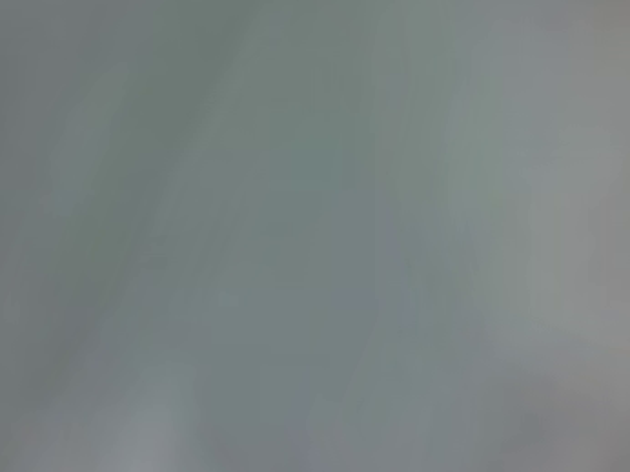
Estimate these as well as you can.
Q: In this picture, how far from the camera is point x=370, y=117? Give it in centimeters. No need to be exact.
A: Point x=370, y=117 sits about 21 cm away.
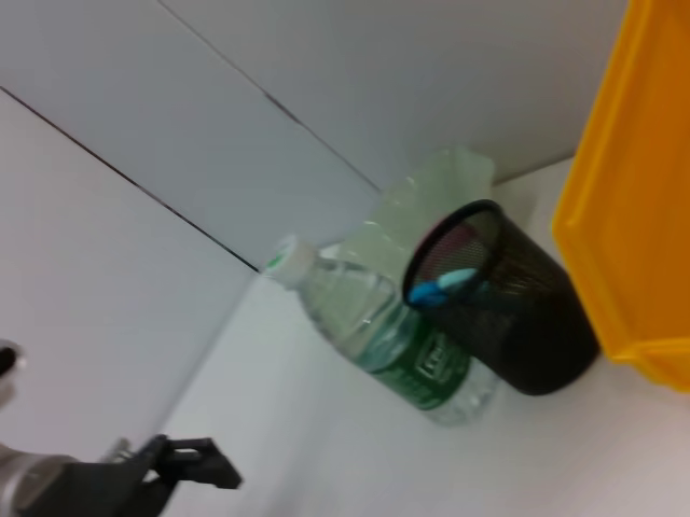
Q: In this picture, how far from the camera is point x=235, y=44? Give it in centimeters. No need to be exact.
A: Point x=235, y=44 sits about 62 cm away.
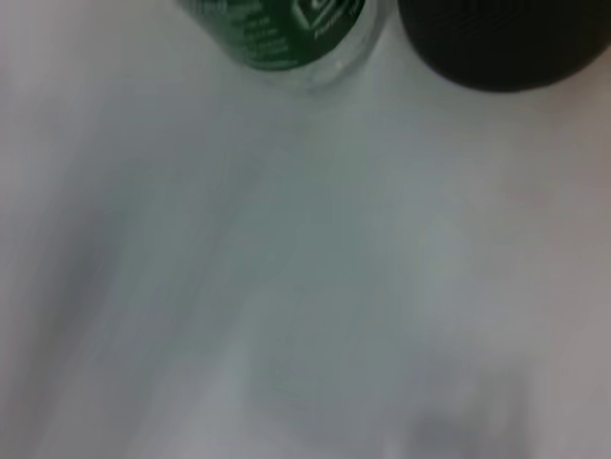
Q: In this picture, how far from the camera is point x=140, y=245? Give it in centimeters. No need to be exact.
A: Point x=140, y=245 sits about 23 cm away.
